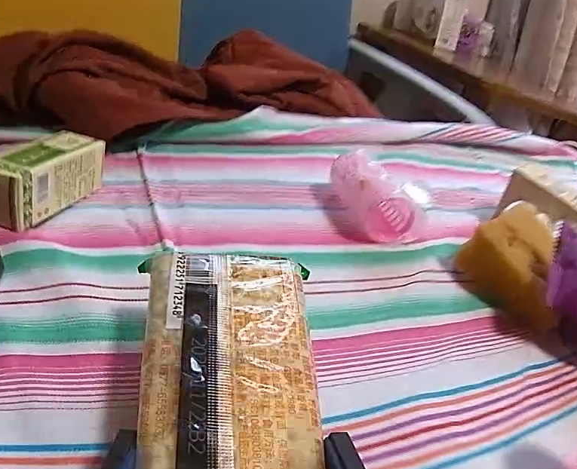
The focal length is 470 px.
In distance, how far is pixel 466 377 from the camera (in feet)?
0.62

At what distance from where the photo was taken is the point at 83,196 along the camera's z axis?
0.24 metres

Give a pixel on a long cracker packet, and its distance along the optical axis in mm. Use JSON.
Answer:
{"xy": [234, 389], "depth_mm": 115}

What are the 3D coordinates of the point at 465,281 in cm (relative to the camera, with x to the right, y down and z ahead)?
(10.5, 2.4, 25.8)

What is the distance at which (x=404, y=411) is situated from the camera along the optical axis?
6.44 inches

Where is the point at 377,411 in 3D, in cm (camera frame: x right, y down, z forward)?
(3.4, 6.4, 16.1)

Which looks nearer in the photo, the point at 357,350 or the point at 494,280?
the point at 357,350

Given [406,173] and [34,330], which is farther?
[406,173]

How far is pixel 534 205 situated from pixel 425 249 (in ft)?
0.35

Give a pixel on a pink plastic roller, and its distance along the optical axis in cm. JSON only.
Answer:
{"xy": [374, 193], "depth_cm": 26.4}

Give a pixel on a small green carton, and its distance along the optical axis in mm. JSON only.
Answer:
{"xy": [46, 178], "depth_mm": 203}

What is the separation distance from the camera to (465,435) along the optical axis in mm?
159

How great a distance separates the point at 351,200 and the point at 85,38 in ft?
0.77

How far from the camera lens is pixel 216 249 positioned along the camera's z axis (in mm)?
225

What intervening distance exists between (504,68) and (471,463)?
140.4cm

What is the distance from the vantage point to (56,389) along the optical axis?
13.4 cm

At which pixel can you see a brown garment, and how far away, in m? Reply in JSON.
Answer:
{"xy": [129, 87], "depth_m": 0.314}

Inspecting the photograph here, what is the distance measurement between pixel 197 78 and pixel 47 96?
0.13 metres

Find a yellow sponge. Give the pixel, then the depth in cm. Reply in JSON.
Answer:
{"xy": [506, 261], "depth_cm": 23.7}

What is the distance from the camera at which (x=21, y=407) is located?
125 millimetres

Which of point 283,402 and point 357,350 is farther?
point 357,350

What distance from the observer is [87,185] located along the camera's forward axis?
240mm
